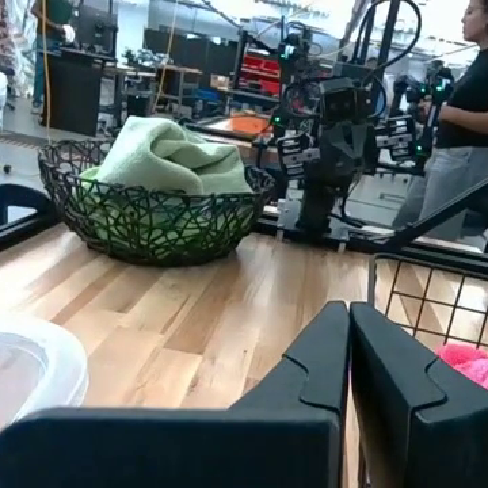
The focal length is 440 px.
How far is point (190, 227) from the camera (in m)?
0.544
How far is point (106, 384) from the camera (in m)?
0.348
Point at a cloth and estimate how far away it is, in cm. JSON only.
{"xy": [163, 160], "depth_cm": 51.8}
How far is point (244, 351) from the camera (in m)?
0.428
